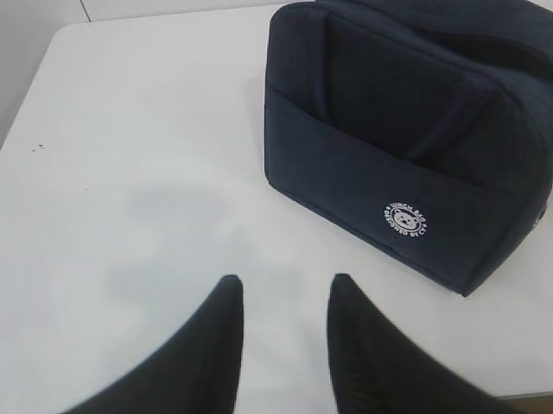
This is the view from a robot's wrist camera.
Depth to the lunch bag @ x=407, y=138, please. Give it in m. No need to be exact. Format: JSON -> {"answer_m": 0.28}
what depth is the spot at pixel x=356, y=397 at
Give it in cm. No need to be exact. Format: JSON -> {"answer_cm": 9}
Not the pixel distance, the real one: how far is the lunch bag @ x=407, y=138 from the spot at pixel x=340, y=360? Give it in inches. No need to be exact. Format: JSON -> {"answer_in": 8}
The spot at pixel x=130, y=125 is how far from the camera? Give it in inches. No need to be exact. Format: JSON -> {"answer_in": 20}
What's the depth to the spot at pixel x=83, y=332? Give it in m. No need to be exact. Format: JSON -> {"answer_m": 0.35}
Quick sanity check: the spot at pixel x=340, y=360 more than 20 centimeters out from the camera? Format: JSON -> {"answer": false}
